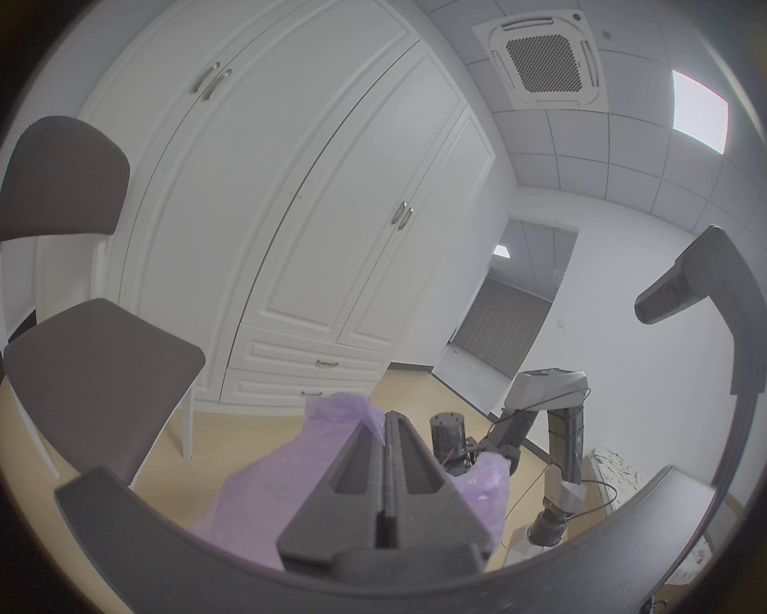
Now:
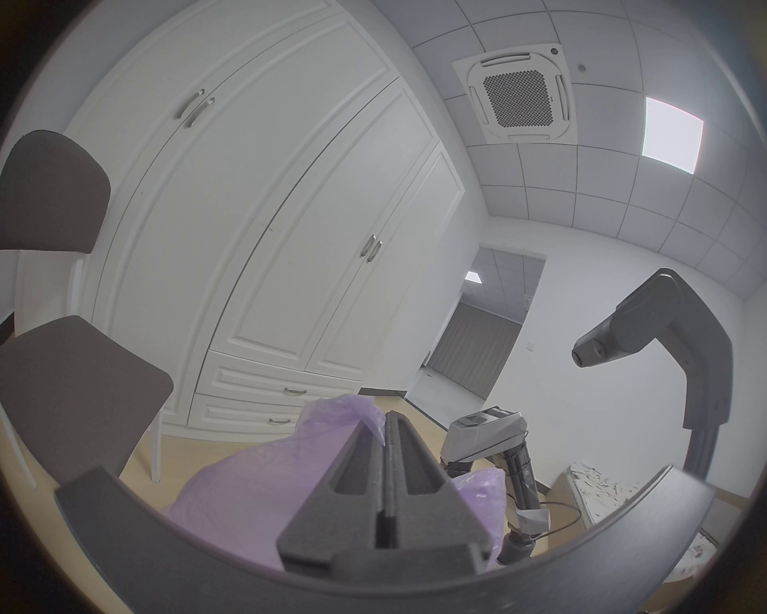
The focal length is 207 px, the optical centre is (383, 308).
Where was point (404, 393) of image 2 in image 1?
[431, 369]
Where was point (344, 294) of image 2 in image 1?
[376, 264]
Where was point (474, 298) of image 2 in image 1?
[502, 273]
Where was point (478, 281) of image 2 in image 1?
[507, 255]
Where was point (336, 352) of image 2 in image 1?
[368, 324]
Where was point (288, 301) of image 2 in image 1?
[320, 271]
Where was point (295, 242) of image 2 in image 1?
[325, 210]
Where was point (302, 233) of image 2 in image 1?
[331, 200]
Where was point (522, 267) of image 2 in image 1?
[553, 241]
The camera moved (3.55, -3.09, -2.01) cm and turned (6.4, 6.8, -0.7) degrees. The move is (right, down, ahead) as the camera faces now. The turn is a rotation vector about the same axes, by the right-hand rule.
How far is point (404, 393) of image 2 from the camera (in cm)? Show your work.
In image 1: (431, 369)
Lens distortion: small
With the camera's turn undone = (431, 369) rotated by (-6.4, -6.8, 0.7) degrees = (406, 394)
Parallax in x = 406 - 404 = 2 px, too small to triangulate
Depth ≈ 270.3 cm
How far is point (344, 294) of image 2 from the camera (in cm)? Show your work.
In image 1: (376, 264)
Lens distortion: small
With the camera's turn undone = (376, 264) rotated by (-6.4, -6.8, 0.7) degrees = (352, 287)
Parallax in x = 352 - 344 = 8 px, too small to triangulate
Depth ≈ 86.1 cm
